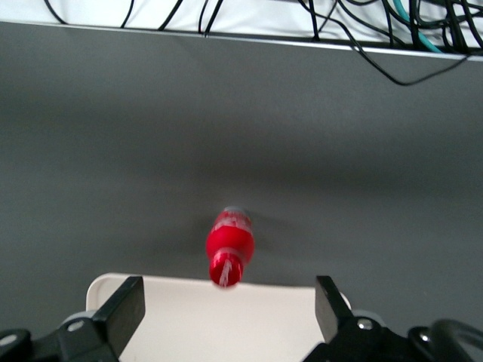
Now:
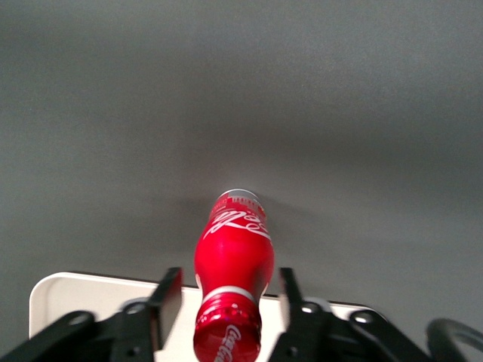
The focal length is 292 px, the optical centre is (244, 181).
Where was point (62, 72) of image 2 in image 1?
[113, 137]
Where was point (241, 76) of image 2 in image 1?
[229, 133]
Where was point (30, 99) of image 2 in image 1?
[92, 155]
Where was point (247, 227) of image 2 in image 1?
[237, 226]
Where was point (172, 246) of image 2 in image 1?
[187, 251]
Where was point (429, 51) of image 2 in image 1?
[351, 110]
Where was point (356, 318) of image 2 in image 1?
on the gripper
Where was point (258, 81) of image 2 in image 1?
[241, 136]
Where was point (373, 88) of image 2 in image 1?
[317, 136]
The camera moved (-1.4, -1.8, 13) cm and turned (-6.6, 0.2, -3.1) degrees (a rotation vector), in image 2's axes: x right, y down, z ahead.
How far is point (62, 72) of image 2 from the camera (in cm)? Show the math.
Same point in image 1: (113, 137)
Lens distortion: small
With the camera's turn undone = (113, 137) rotated by (6.6, -0.2, 3.1) degrees = (112, 94)
Disparity in x = 112 − 62 = 50 px
Pixels from centre = 112 − 244 = -132 px
Depth = (focal length × move right − pixels from centre × move ahead) / disparity = (292 × (-1.4) − (-132) × 13) / 50 = (-408.8 − (-1716)) / 50 = 1307.2 / 50 = 26.1 cm
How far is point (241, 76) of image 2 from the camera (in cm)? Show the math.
Same point in image 1: (229, 133)
Lens distortion: small
With the camera's turn undone = (229, 133) rotated by (6.6, -0.2, 3.1) degrees = (231, 97)
Disparity in y = 97 − 76 = 21 px
Pixels from centre = 97 − 181 = -84 px
Depth = (focal length × move down − pixels from centre × move ahead) / disparity = (292 × (-1.8) − (-84) × 13) / 21 = (-525.6 − (-1092)) / 21 = 566.4 / 21 = 27.0 cm
